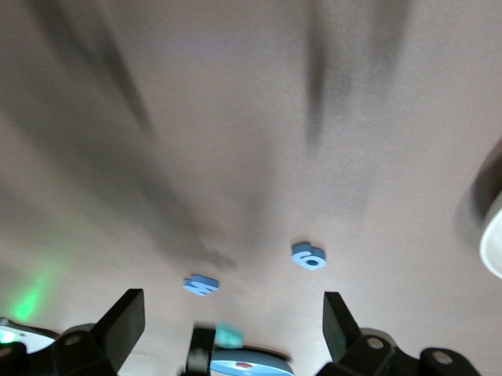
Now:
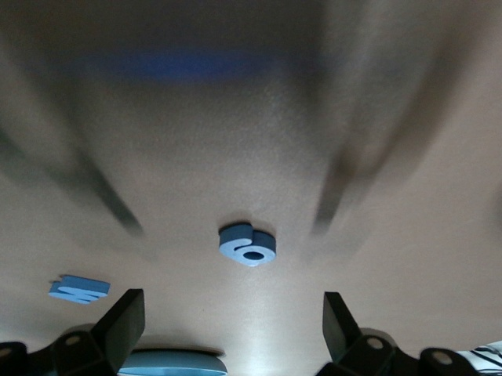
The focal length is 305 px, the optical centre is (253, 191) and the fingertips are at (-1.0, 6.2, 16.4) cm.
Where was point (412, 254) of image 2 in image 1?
[418, 264]
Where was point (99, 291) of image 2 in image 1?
[213, 286]
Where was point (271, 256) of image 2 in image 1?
[323, 263]
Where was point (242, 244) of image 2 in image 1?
[305, 255]
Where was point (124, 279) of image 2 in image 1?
[229, 279]
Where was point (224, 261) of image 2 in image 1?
[294, 267]
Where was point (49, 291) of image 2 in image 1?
[184, 285]
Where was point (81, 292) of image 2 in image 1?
[203, 286]
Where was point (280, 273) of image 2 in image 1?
[331, 277]
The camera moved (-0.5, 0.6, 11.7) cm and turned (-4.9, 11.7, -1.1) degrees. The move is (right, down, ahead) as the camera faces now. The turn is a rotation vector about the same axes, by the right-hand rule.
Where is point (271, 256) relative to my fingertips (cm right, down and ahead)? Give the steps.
Match in image 1: (323, 263)
Lens distortion: small, but there's too little parallax to triangulate reliably
Estimated depth ≈ 16.2 cm
Right of the camera = (x - centre x) × depth / focal length = (271 - 253) × 16.2 / 305 = 1.0 cm
Down from the camera = (y - centre y) × depth / focal length = (256 - 191) × 16.2 / 305 = 3.5 cm
Offset = (right, down, depth) - fingertips = (1.0, 3.5, 16.2) - (-1.0, 6.2, 16.4) = (2.0, -2.7, -0.2) cm
Between the fingers? no
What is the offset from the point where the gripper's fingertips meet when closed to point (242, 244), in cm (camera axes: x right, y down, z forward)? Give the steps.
Match in image 1: (305, 255)
Lens distortion: small
With the camera's turn undone = (305, 255) rotated by (4.9, -11.7, 1.1) degrees = (241, 228)
Shift in y = 228 - 244 = -16 px
Pixels from centre = 228 - 191 = 37 px
Depth = (focal length × move down - pixels from centre × move ahead) / shift = (305 × 0.6 - 37 × 11.7) / (-16) = (183 - 432.9) / (-16) = -249.9 / (-16) = 15.6 cm
Right of the camera = (x - centre x) × depth / focal length = (242 - 253) × 15.6 / 305 = -0.6 cm
Down from the camera = (y - centre y) × depth / focal length = (244 - 191) × 15.6 / 305 = 2.7 cm
Offset = (right, down, depth) - fingertips = (-0.6, 2.7, 15.6) - (-1.0, 6.2, 16.4) = (0.4, -3.5, -0.8) cm
Between the fingers? no
